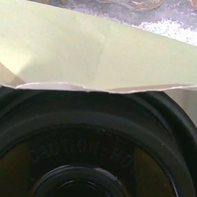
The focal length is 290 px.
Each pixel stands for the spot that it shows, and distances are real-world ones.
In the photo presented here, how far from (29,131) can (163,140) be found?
0.036 meters

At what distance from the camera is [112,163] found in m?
0.078

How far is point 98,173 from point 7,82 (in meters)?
0.036

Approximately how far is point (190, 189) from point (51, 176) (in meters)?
0.039

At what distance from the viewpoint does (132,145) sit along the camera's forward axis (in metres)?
0.077

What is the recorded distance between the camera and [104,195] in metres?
0.079

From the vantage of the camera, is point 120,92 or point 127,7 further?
point 127,7

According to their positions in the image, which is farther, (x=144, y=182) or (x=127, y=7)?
(x=127, y=7)

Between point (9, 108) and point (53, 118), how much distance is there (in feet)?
0.059

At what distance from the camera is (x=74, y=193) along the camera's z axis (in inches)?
3.11

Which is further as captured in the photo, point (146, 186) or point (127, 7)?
point (127, 7)

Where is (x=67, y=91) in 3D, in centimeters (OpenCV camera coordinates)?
(-0.9, -0.2, 8.4)

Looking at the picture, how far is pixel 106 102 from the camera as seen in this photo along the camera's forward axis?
0.081 metres

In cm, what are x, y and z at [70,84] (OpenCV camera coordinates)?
(-0.8, -0.4, 7.9)

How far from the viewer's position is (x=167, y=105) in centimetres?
9.0

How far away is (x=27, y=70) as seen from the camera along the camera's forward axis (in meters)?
0.082

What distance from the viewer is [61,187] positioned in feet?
0.256

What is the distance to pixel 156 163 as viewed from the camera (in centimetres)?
7.8

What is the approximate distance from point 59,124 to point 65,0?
0.266 meters

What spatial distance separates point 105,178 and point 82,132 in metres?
0.014

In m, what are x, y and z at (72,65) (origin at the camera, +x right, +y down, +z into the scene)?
(-0.008, -0.010, 0.088)
